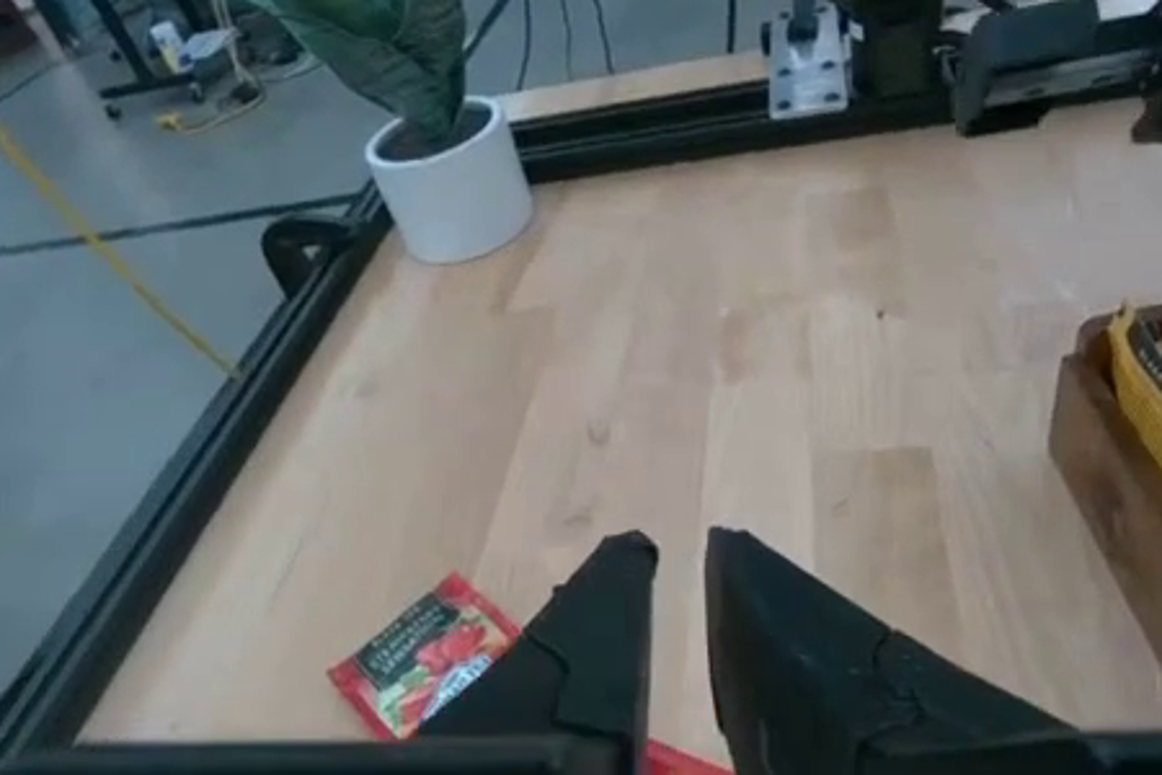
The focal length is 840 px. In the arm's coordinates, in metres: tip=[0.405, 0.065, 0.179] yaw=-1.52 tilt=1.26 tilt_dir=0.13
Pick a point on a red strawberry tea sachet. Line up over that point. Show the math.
Red strawberry tea sachet: at (448, 634)
Where the gripper would land: below the image
Offset right in the image: about -0.109 m
Offset up in the image: about 0.127 m
Image right, in the arm's axes = (cos(yaw), sin(yaw)) = (cos(-1.52), sin(-1.52)) = (0.051, -0.999)
Image up, in the arm's axes = (-sin(yaw), cos(yaw)) = (0.999, 0.051)
Move = offset right * image right + offset up * image up = -0.109 * (0.051, -0.999) + 0.127 * (0.999, 0.051) = (0.121, 0.115) m
New position = tip + move = (0.405, 0.065) + (0.121, 0.115) = (0.526, 0.180) m
Length of the move = sqrt(0.121^2 + 0.115^2) = 0.167 m
Lined up before moving (within 0.02 m)? 0.167 >= 0.02, so no
